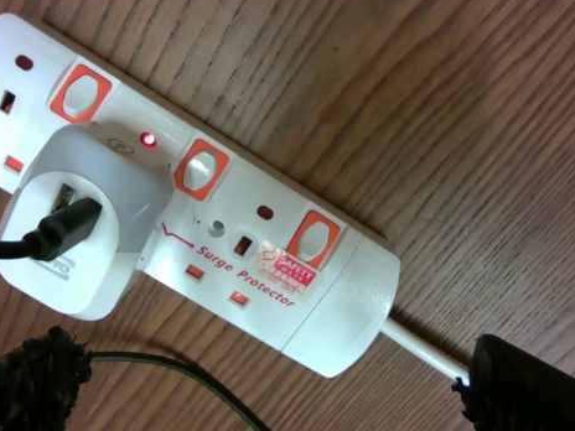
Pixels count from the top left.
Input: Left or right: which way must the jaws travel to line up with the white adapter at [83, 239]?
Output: left
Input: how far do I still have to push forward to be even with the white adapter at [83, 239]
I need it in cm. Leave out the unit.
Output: 4
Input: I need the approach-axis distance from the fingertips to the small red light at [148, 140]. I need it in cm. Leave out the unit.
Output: 8
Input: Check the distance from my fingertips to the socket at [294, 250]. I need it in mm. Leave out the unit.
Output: 73
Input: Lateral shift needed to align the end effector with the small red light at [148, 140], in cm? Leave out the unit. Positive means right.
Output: -5
